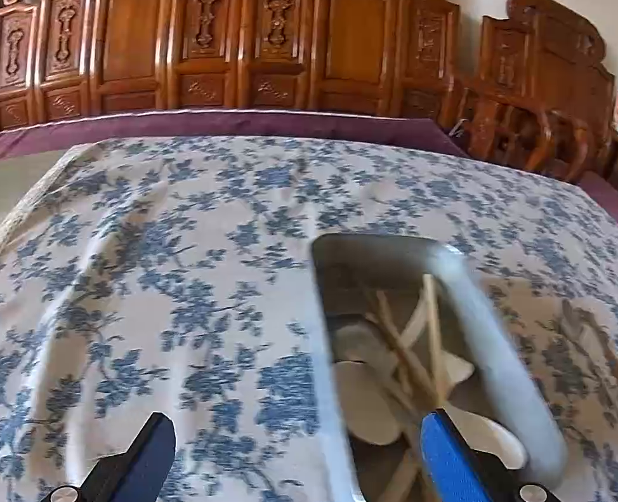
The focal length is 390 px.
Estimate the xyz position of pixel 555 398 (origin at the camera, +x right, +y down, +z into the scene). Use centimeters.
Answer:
(19.8, 10.8, 24.9)

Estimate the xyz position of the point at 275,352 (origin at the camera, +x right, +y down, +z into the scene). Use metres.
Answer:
(-0.023, 0.069, 0.261)

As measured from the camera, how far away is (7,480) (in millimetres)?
148

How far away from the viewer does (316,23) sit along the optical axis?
1.096 meters

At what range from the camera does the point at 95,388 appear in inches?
8.50

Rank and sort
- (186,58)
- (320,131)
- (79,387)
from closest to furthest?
(79,387) < (320,131) < (186,58)

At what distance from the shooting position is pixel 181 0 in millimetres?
1013

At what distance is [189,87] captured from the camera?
44.38 inches

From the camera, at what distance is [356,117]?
1154 millimetres

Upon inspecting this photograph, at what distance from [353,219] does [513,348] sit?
0.783 ft

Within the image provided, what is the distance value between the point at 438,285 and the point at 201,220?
0.238 m

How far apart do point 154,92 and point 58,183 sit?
80.8 centimetres

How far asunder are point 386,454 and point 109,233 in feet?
1.029

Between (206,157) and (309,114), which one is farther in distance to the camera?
(309,114)

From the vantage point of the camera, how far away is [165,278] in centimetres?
30.6

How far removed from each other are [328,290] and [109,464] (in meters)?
0.236

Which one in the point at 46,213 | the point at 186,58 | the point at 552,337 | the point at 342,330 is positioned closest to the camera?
the point at 342,330

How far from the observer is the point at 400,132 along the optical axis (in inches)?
42.66

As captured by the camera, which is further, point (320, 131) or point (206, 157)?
point (320, 131)

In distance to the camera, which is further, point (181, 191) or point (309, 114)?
point (309, 114)

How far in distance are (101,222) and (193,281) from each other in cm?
15.2

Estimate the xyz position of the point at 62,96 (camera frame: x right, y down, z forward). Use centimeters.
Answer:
(-81.4, -56.2, 105.8)

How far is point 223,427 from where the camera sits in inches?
8.21
